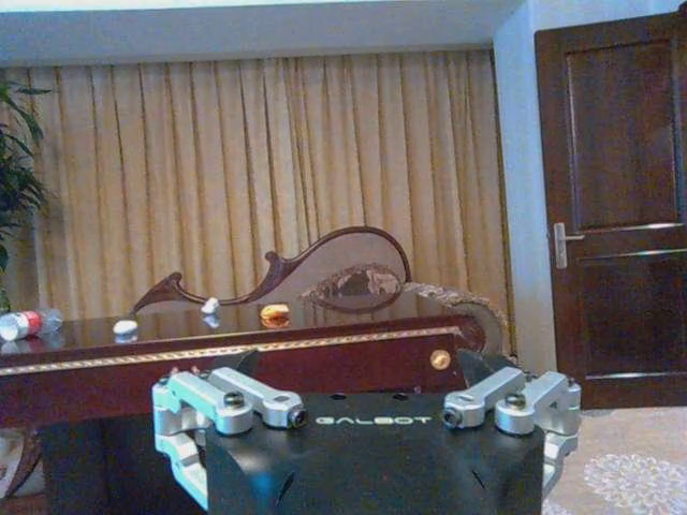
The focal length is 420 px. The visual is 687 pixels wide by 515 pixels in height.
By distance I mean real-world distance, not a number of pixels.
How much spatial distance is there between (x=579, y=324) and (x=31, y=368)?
234.0 cm

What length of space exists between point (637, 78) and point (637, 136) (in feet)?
0.96

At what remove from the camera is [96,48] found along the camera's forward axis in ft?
8.41

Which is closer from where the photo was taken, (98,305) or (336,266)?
(336,266)

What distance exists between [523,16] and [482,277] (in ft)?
5.58

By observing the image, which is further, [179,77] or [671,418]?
[179,77]

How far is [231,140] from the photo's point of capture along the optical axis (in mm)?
2947

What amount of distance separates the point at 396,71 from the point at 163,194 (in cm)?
189.2

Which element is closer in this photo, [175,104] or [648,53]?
[648,53]

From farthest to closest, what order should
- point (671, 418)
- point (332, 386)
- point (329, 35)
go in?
point (329, 35) > point (671, 418) > point (332, 386)

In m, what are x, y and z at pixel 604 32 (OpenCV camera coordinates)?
(1.361, -1.166, 2.135)

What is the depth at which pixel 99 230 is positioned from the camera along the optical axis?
9.505 feet

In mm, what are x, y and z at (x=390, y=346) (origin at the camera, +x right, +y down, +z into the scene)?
(110, 184, 899)

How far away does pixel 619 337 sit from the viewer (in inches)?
86.22

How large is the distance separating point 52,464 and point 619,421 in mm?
2372

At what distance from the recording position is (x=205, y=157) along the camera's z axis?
293.3cm

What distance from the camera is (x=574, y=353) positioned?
7.297ft

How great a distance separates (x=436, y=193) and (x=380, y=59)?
106.2 centimetres

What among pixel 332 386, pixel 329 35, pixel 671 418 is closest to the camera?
pixel 332 386

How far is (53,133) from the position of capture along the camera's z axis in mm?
2848

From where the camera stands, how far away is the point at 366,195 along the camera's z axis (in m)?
3.06

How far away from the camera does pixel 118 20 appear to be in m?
2.23

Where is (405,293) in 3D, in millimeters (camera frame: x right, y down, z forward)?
(202, 102, 1286)
